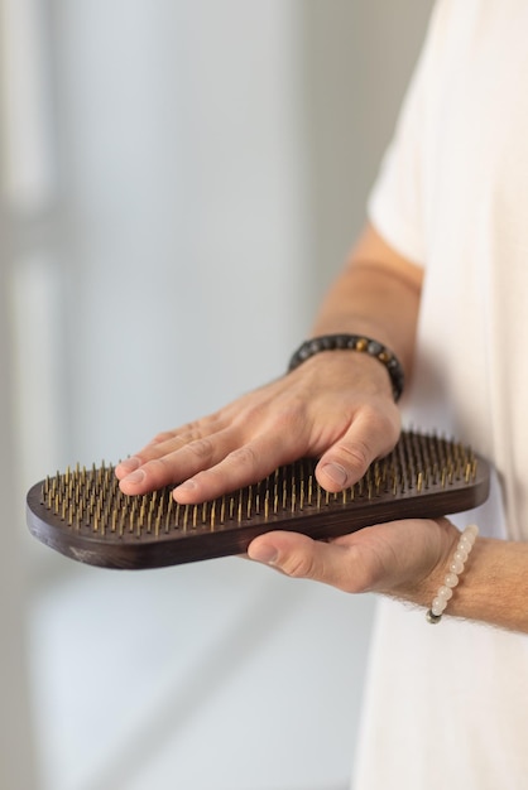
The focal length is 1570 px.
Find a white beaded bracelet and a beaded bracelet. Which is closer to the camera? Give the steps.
White beaded bracelet: pixel (452, 573), depth: about 94.8 cm
Beaded bracelet: pixel (353, 346), depth: about 108.1 cm
Comparison: 94.8 < 108.1
Answer: white beaded bracelet
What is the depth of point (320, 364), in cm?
105.8
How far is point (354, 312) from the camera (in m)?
1.155
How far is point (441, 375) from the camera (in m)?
1.114
